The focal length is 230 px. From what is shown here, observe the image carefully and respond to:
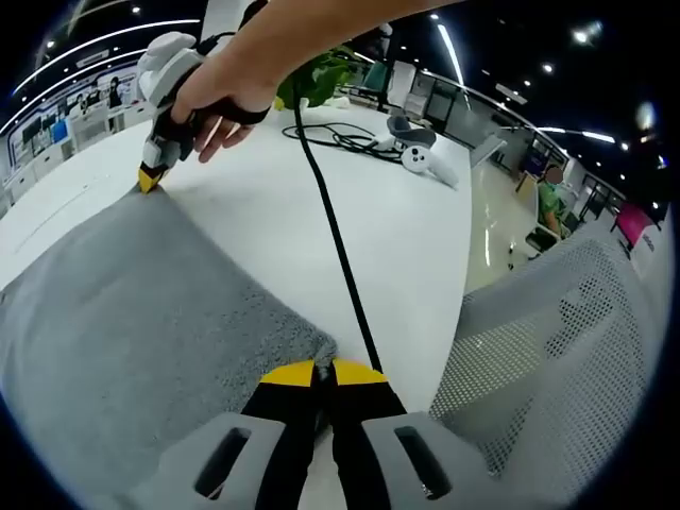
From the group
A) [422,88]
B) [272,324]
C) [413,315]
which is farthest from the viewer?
[422,88]

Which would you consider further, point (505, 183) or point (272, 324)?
point (505, 183)

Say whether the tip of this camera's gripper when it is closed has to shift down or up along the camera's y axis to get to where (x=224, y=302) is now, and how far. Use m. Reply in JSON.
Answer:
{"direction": "up", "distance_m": 0.021}

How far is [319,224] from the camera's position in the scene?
0.236 meters

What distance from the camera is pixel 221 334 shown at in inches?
4.75

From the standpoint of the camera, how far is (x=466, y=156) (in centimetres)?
89.4

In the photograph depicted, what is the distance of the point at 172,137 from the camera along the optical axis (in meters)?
0.158

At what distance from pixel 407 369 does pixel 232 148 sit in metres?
0.437

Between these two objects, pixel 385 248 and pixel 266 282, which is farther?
pixel 385 248

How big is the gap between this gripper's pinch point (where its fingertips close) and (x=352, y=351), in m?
0.028

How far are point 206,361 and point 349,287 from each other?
121 mm

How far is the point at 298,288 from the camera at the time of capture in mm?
173

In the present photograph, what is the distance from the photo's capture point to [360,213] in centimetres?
27.1

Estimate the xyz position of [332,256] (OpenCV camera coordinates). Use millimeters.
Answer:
(-3, -1, 207)

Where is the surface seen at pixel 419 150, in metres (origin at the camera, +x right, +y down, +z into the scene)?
(0.182, -0.231, 0.423)

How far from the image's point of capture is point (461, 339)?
0.167 m

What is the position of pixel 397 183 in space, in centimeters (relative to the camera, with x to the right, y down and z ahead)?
(11.0, -13.0, 36.8)

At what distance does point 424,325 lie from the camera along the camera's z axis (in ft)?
0.561

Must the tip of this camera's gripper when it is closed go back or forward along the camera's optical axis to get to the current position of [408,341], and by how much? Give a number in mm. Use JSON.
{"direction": "forward", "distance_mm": 34}

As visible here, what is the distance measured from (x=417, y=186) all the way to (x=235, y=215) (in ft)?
1.032

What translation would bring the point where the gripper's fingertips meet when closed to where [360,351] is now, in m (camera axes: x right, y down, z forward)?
(0.020, 0.014, 0.022)

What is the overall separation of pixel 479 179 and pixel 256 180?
4736 millimetres

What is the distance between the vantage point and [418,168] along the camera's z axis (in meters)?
0.422

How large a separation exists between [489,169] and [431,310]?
621.4cm

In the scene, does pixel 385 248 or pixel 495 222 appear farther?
pixel 495 222

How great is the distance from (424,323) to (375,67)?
1.780 m

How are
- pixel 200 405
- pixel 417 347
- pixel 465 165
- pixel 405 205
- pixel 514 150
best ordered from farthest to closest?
pixel 514 150 > pixel 465 165 > pixel 405 205 > pixel 417 347 > pixel 200 405
